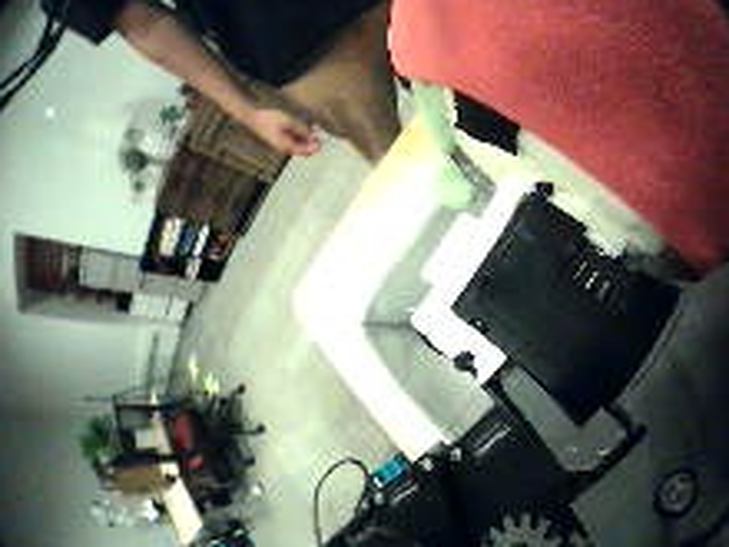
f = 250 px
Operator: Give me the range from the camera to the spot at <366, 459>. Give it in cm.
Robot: 111.9
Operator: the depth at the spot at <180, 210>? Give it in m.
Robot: 1.675
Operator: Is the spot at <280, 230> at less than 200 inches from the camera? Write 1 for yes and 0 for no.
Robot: 1
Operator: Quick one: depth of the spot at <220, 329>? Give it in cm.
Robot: 216.9
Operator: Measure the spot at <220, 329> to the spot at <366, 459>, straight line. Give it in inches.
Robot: 71.3
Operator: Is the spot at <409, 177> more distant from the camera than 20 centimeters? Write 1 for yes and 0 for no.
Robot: 1
